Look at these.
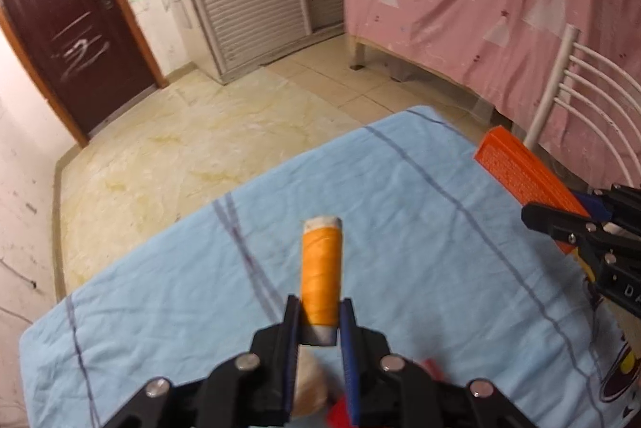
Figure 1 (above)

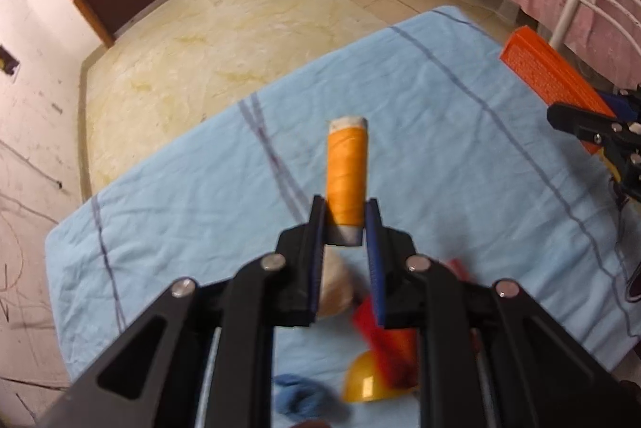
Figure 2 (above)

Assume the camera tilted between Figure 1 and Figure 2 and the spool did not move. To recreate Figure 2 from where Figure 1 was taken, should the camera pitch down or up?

Down

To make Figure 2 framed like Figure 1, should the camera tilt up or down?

Up

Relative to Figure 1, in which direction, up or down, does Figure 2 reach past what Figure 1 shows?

Down

